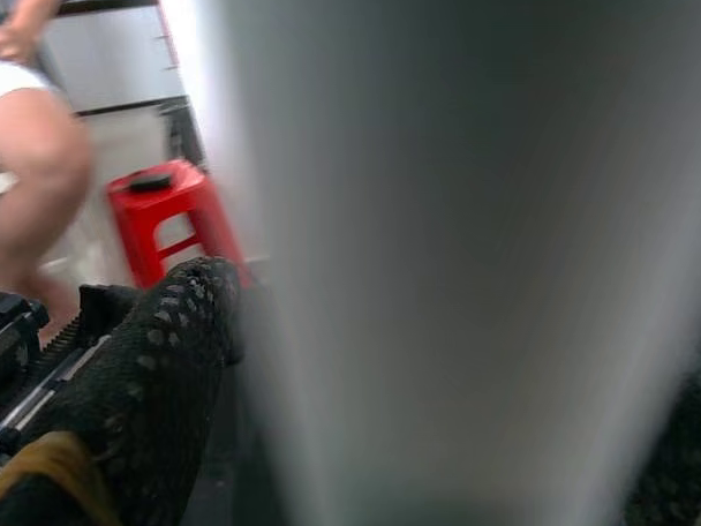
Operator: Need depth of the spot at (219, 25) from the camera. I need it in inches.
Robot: 2.7 inches
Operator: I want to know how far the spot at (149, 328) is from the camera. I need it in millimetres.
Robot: 65 millimetres
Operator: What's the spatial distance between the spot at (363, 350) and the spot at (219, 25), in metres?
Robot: 0.052 metres
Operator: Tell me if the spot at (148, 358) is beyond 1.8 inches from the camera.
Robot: yes
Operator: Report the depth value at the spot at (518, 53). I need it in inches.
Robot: 1.7 inches
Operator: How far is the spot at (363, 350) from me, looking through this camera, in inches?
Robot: 2.5 inches
